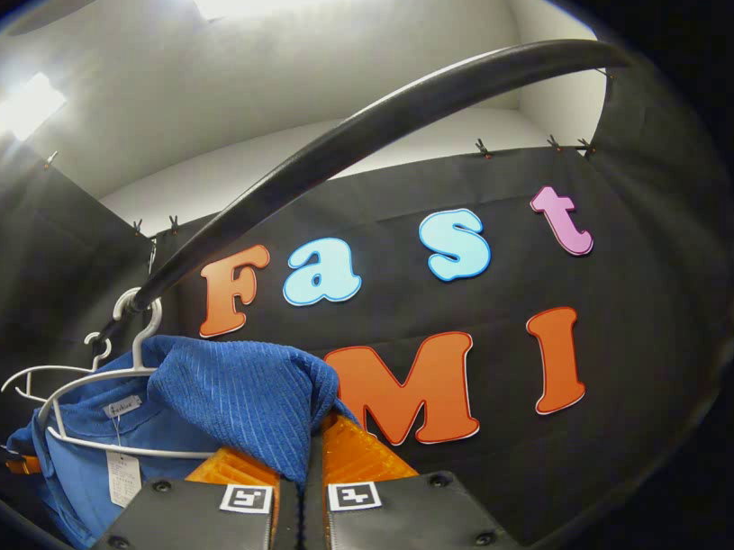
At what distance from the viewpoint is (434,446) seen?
0.554 m

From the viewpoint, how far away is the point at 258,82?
1545mm

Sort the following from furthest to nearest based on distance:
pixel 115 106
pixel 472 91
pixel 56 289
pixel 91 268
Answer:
pixel 115 106
pixel 91 268
pixel 56 289
pixel 472 91

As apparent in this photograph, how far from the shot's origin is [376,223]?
2.938 ft

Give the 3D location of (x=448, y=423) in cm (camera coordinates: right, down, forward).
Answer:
(21.5, 38.3, 57.7)

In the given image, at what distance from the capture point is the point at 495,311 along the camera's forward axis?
687 millimetres

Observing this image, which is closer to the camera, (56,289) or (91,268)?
(56,289)

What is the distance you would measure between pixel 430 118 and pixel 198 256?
0.512 feet

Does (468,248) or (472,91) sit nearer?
(472,91)

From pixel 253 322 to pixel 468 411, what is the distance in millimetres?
664

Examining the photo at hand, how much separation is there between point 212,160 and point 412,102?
7.931 feet

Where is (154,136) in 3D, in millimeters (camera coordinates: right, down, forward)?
(-1681, -1379, 1664)

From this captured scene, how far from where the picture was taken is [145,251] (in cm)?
102.8

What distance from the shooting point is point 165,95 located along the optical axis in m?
1.358

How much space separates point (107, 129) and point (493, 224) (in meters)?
2.807

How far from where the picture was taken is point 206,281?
926mm

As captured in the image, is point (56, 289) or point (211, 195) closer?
point (56, 289)

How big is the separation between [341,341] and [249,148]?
200.6 cm

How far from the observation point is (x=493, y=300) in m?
0.702

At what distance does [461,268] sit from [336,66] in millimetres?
1877

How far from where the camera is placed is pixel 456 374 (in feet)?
2.080

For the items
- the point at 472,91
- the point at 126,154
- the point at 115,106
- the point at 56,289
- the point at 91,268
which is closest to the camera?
the point at 472,91

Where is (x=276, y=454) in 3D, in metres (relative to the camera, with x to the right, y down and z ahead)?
(-0.027, 0.072, 0.080)
